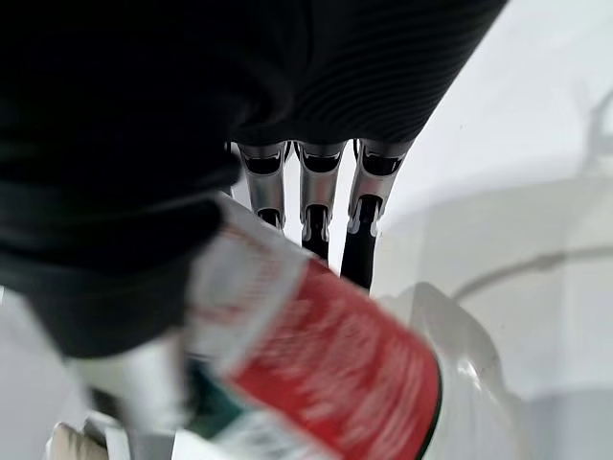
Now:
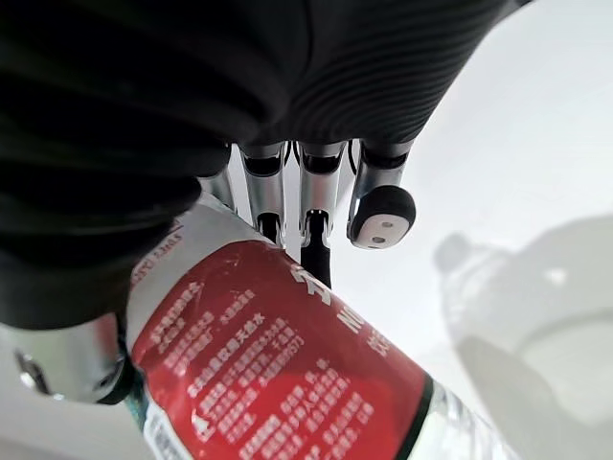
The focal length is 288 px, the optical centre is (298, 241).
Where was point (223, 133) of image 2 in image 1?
on the gripper
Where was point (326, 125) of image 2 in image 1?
on the gripper
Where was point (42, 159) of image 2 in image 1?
on the gripper
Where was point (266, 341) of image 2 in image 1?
moved
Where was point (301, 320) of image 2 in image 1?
moved
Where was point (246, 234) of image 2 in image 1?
moved
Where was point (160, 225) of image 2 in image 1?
on the gripper
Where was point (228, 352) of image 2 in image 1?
moved
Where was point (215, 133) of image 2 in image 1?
on the gripper
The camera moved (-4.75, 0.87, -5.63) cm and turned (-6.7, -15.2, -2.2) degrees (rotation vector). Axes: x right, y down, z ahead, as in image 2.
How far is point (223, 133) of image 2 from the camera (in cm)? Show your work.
Match in image 1: it moves with the camera, so can't triangulate
Depth ≈ 5.4 cm
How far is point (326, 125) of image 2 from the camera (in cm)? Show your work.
Match in image 1: it moves with the camera, so can't triangulate
Depth ≈ 7.1 cm
